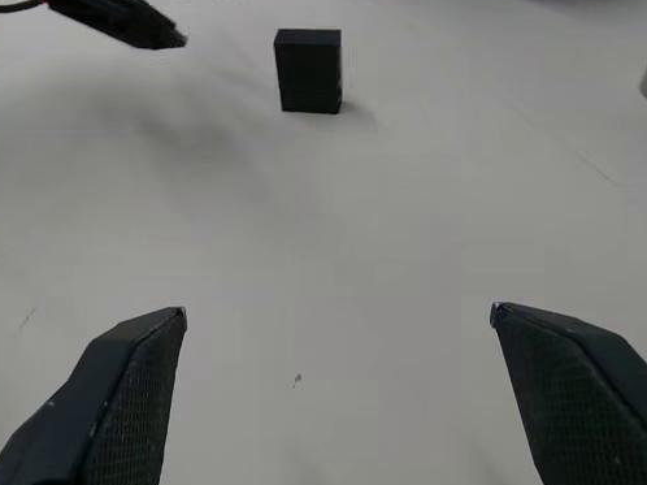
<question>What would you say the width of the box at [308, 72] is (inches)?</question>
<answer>1.7 inches</answer>
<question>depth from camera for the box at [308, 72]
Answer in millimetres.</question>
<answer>343 millimetres</answer>
